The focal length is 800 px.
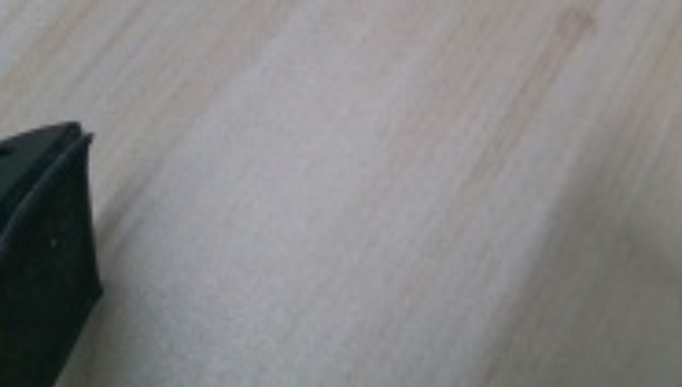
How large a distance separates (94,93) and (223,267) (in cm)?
3.4

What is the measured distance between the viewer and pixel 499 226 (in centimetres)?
11.4

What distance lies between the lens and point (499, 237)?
113mm

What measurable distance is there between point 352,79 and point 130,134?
0.112ft

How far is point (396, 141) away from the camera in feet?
0.387

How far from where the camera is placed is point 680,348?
4.29 inches

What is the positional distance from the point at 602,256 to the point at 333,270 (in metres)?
0.037

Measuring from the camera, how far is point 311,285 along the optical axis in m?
0.110

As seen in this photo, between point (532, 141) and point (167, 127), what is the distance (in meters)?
0.054

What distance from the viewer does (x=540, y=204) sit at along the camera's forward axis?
0.379 feet

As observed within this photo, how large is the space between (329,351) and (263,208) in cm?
2.2

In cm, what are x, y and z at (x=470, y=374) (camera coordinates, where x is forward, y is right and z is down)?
(10.6, 1.7, 2.3)

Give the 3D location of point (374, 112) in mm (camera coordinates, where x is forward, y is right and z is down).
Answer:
(120, 5, -12)

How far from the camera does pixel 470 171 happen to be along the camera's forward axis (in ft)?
0.383

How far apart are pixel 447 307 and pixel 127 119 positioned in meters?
0.054

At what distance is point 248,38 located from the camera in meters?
0.124

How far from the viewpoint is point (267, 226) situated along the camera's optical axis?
0.112 meters

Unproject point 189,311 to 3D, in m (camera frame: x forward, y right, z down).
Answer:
(0.108, -0.020, 0.015)
